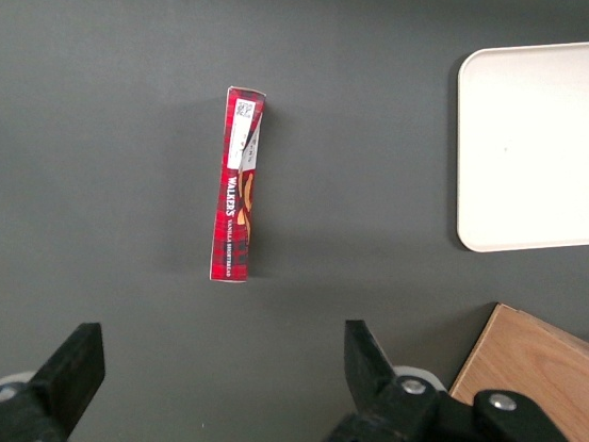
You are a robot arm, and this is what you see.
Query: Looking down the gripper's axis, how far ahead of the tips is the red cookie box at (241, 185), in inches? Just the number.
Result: 11.4
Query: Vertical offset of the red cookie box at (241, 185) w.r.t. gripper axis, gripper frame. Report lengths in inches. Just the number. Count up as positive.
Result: 0.4
